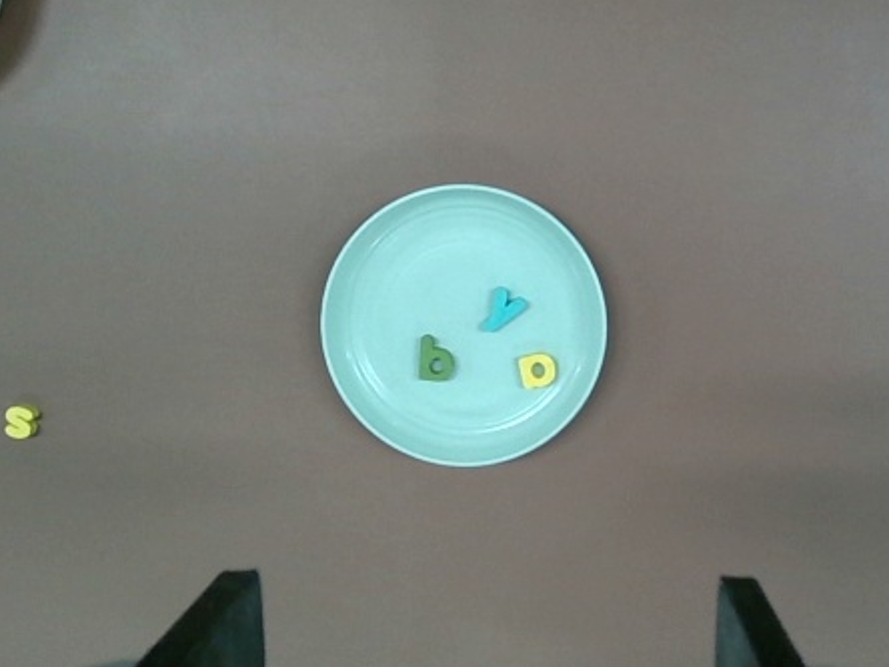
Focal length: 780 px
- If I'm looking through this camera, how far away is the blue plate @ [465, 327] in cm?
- Approx. 55.9 cm.
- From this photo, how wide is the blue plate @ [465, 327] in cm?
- Approx. 19.8 cm.
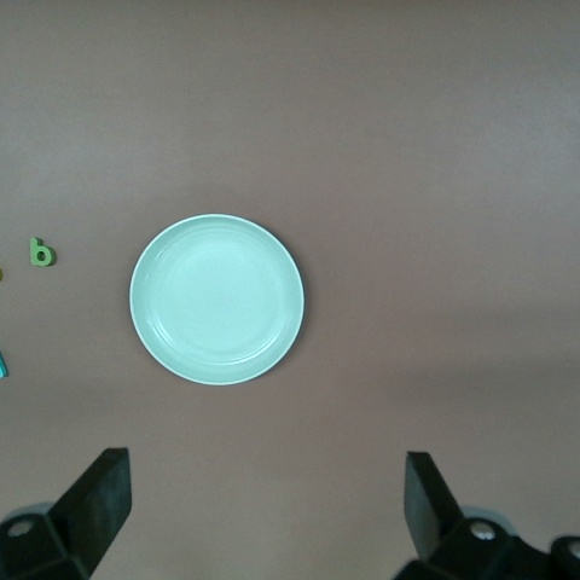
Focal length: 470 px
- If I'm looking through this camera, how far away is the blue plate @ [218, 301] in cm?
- Approx. 55.4 cm.
